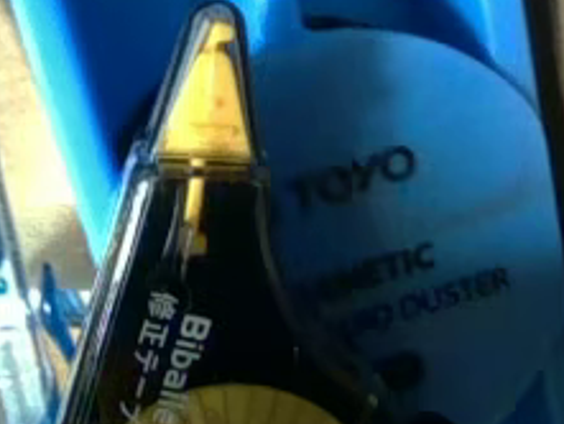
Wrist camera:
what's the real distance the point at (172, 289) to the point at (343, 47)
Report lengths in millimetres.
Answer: 32
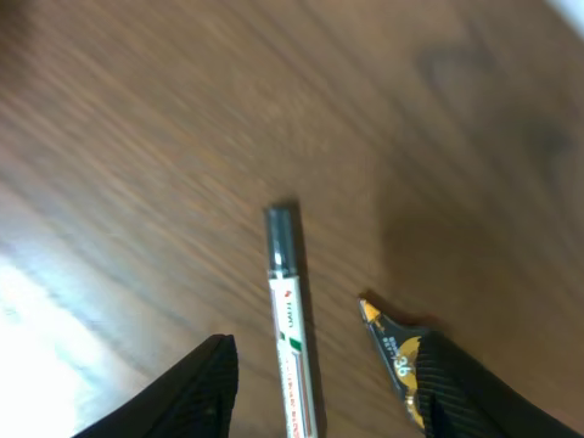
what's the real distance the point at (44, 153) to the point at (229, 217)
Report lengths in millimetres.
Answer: 99
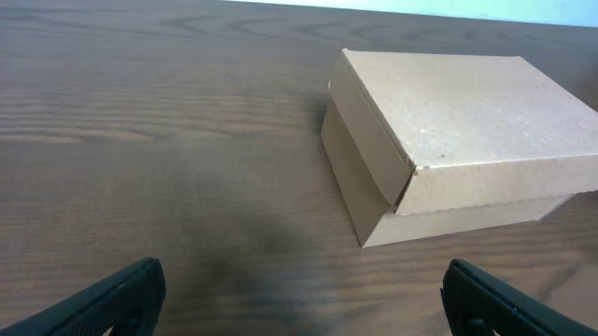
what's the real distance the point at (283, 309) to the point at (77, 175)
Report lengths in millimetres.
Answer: 206
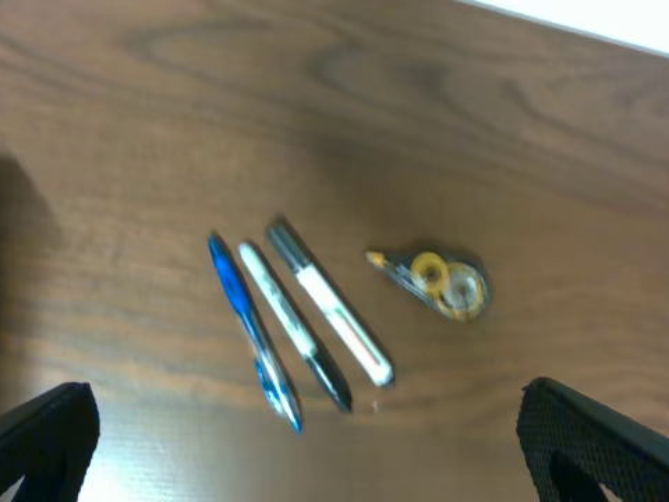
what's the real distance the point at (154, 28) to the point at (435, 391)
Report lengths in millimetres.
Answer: 337
